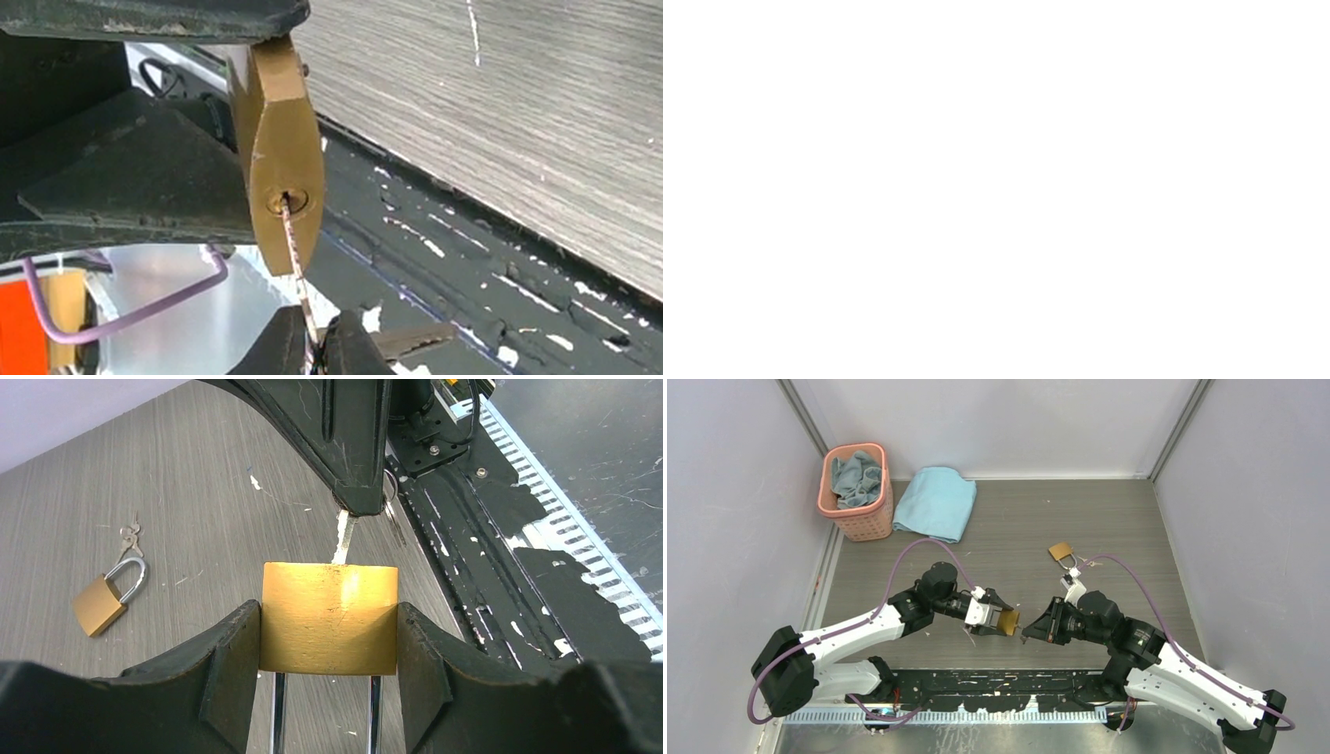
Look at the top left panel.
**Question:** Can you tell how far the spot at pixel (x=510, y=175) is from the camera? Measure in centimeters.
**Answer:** 32.2

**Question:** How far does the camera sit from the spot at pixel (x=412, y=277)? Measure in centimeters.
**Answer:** 38.5

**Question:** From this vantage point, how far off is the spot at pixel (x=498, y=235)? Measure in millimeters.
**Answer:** 334

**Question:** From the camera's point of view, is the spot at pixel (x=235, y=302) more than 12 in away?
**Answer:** yes

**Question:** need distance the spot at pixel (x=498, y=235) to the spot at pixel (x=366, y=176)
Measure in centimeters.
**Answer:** 10.1

